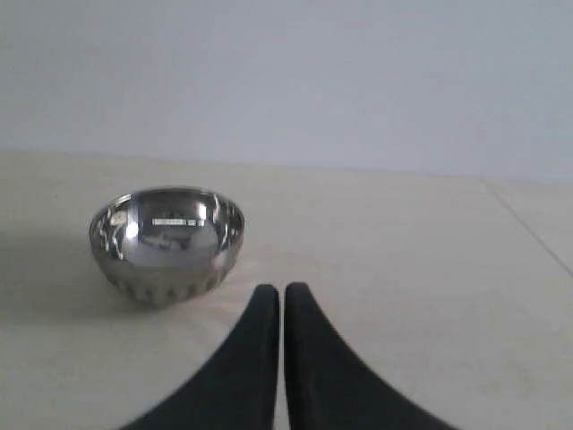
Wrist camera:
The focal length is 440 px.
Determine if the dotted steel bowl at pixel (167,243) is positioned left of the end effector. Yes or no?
Yes
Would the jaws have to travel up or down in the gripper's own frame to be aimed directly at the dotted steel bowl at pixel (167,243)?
Down
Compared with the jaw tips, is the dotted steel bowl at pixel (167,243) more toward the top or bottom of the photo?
Top
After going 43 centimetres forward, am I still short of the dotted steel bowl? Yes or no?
No
